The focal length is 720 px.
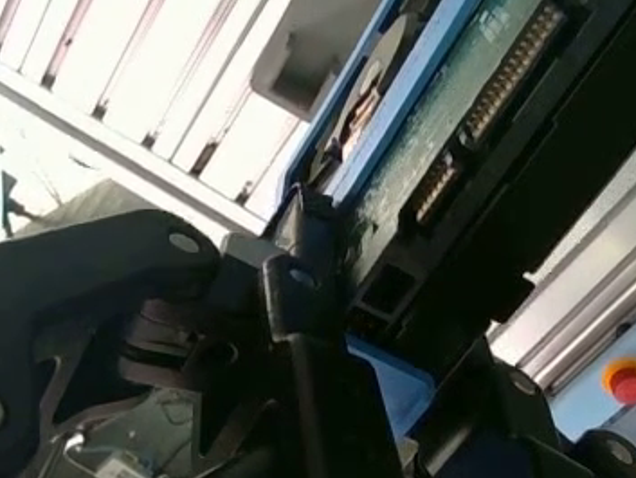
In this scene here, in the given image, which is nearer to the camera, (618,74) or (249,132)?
(618,74)

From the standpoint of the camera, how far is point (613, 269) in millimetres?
571

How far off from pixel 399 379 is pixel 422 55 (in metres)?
0.064

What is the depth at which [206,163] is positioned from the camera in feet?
1.786

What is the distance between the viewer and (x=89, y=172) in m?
1.455

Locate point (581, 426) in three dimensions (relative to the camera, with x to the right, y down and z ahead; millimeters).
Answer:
(225, 160, 596)

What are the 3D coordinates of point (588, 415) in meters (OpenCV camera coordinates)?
(0.229, 0.150, 0.592)

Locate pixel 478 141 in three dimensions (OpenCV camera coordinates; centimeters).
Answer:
(2.5, -1.5, 11.2)

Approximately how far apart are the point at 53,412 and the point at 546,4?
0.292ft

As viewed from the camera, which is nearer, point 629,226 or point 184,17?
point 184,17

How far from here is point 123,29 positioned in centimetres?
50.2

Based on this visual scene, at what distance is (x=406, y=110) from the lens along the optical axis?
0.467 feet

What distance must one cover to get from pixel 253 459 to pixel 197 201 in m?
0.484

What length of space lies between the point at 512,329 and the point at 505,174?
0.511 metres

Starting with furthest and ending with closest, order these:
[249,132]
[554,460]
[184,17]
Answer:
[249,132] > [184,17] > [554,460]

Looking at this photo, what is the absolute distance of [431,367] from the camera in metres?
0.125

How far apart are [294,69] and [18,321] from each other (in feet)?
1.394

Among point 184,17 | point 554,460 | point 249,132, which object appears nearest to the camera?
point 554,460

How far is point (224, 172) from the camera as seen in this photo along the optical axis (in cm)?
54.5

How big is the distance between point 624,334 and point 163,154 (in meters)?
0.386

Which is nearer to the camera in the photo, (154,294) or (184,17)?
(154,294)

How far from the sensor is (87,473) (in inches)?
69.74

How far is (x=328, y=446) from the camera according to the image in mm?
79
